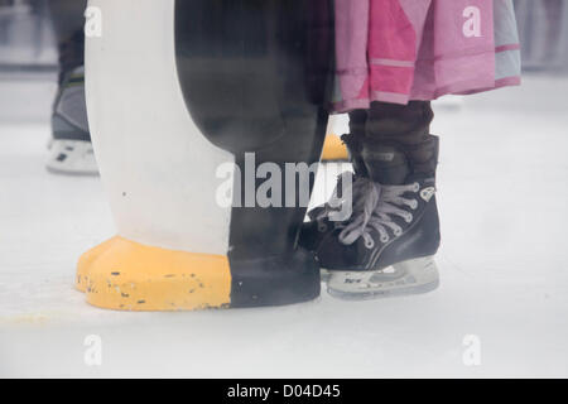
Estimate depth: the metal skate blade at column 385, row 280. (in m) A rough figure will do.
Approximately 2.0 m.
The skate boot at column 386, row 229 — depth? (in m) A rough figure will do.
That's 2.0 m.
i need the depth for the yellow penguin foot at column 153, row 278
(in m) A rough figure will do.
Estimated at 1.9 m.
